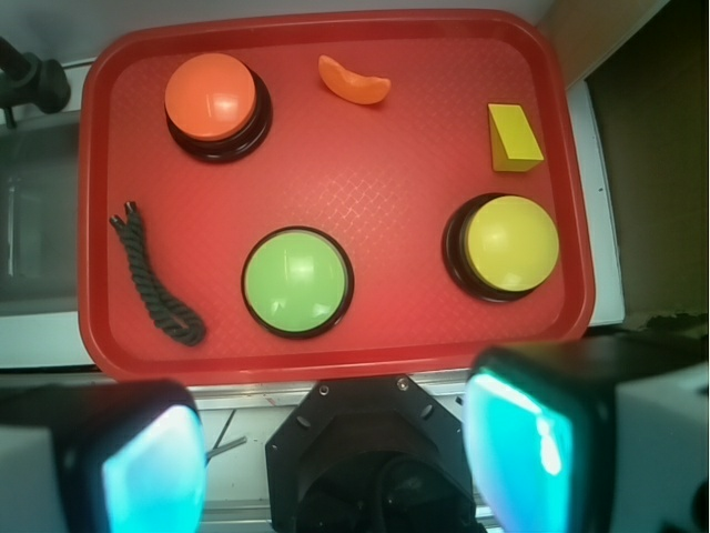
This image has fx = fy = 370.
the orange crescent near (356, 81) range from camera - 28.0 centimeters
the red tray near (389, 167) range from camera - 29.4 centimeters
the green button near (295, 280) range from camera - 25.8 centimeters
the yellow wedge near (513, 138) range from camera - 28.7 centimeters
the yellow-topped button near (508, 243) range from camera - 26.1 centimeters
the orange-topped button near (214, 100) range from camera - 25.8 centimeters
